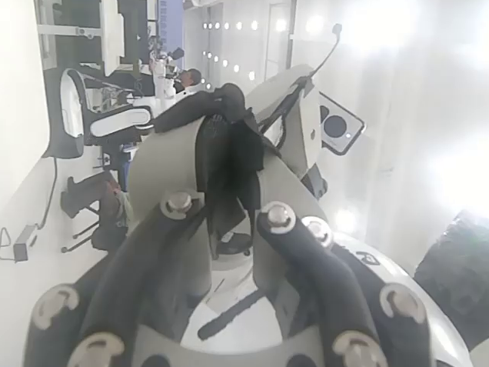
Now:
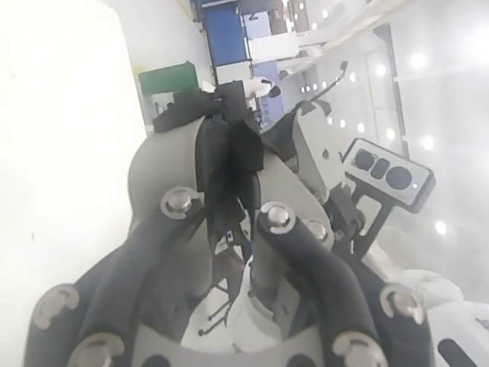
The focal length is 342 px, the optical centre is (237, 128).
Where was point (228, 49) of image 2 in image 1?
out of view
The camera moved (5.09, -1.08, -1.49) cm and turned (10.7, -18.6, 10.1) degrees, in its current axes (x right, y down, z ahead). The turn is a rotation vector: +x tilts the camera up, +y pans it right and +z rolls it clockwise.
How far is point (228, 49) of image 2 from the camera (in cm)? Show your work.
Match in image 1: out of view, so can't triangulate
Depth ≈ 646.5 cm
